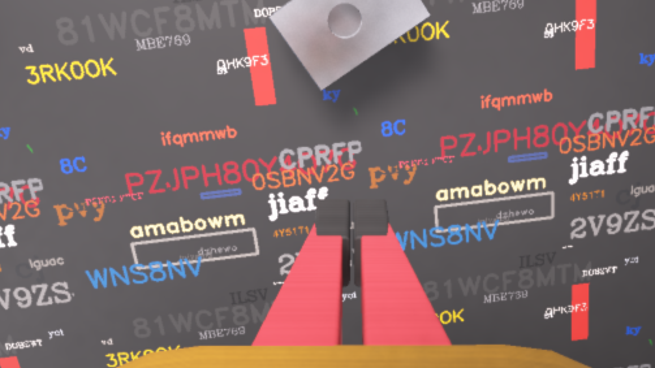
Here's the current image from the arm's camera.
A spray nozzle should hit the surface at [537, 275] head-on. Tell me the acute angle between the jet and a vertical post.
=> 0 degrees
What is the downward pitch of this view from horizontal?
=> 70 degrees
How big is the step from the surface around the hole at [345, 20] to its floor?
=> 9 mm
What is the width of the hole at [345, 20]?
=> 19 mm
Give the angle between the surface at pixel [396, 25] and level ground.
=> 0 degrees
